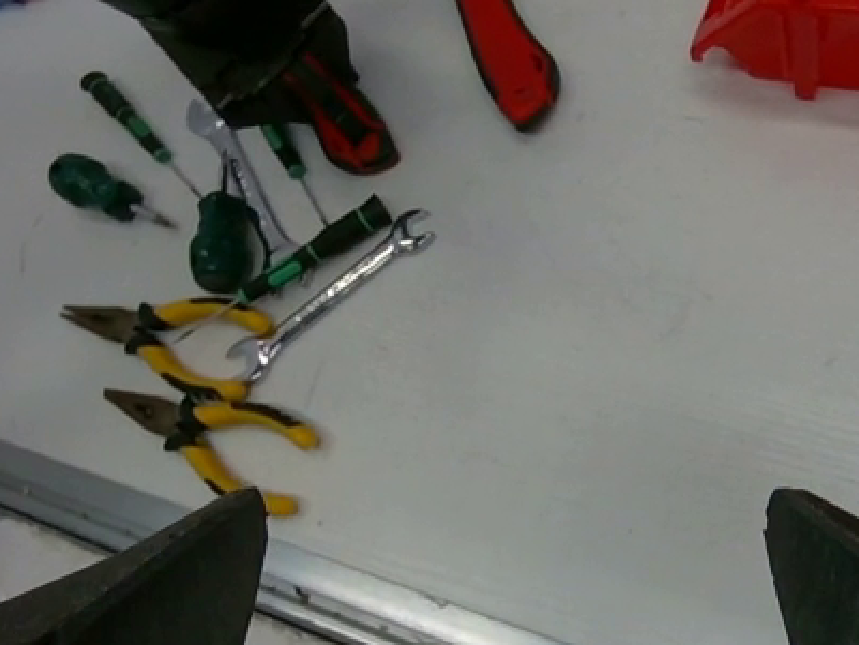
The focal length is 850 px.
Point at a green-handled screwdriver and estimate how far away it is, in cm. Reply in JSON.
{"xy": [95, 82], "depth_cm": 57.5}
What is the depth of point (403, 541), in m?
0.433
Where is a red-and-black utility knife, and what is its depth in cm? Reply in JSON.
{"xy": [519, 71], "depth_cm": 45.6}
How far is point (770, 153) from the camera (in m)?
0.419
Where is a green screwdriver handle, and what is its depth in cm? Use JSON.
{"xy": [371, 217], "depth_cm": 47.3}
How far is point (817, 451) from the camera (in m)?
0.377
